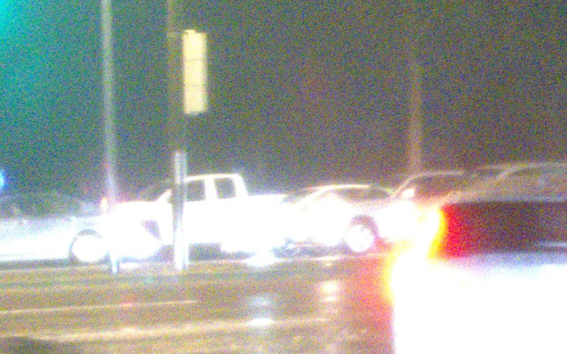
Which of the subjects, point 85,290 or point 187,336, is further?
point 85,290

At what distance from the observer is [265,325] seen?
18.1m

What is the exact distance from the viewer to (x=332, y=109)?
199ft

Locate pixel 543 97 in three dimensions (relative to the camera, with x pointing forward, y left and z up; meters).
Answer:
(61.54, -8.60, 2.60)

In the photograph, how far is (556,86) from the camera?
199 ft

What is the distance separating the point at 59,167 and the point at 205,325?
1080 inches

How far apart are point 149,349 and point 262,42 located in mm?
43131

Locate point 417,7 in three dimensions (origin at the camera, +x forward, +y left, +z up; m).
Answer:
(46.36, -3.32, 4.18)

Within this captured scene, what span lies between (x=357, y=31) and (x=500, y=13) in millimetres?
4226

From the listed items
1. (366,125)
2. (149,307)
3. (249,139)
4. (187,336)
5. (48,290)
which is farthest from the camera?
(366,125)

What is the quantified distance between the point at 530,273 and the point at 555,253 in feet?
0.56

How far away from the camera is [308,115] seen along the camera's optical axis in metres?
60.2

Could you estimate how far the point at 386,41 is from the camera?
148 feet

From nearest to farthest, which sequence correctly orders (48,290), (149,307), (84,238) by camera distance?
(149,307)
(48,290)
(84,238)

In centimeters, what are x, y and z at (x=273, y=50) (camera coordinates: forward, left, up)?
(5847, 32, 393)

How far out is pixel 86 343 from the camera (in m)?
17.0

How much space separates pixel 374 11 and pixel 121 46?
20.2 m

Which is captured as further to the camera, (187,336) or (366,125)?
(366,125)

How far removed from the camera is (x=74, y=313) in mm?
20581

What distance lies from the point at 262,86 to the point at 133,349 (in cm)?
4273

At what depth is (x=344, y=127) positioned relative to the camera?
58617 mm

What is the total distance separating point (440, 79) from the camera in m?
47.0

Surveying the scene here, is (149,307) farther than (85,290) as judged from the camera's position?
No
